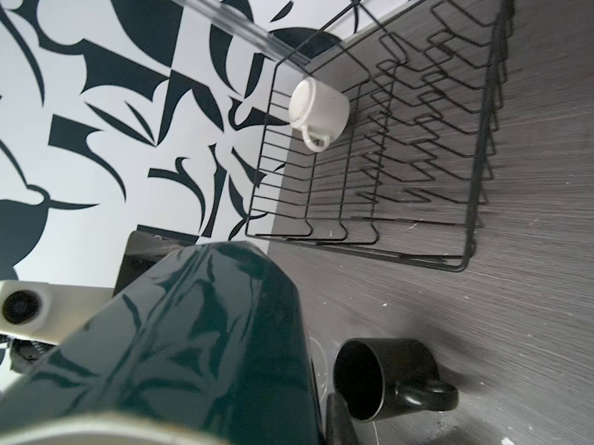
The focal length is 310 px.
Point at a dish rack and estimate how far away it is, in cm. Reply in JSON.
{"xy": [383, 197], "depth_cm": 45.9}
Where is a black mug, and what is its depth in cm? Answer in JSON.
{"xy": [386, 375], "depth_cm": 31.3}
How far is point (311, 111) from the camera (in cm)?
51.1
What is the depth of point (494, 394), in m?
0.313
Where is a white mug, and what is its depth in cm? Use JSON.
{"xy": [319, 109], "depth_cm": 51.6}
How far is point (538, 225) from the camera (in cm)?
30.7
